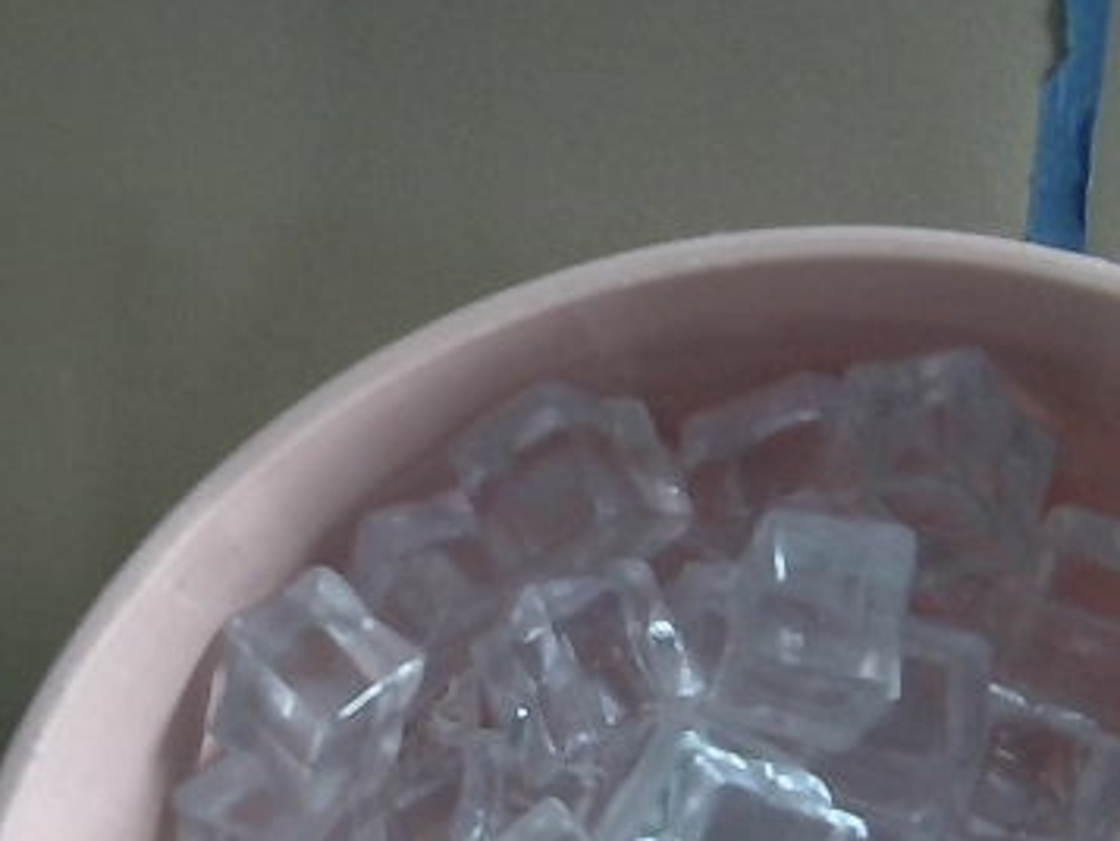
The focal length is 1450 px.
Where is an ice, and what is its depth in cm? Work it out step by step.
Position in the image: (318, 682)
Edge pixels: (234, 618), (391, 762)
Size in the image = sqrt((391 - 234)^2 + (762 - 618)^2) = 213 px
Real size: about 3.1 cm
Distance = focal length * real size / size in the image = 1450 * 3.1 / 213 = 21.1 cm
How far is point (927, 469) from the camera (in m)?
0.188
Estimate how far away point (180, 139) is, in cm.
25.5
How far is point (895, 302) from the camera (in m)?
0.168
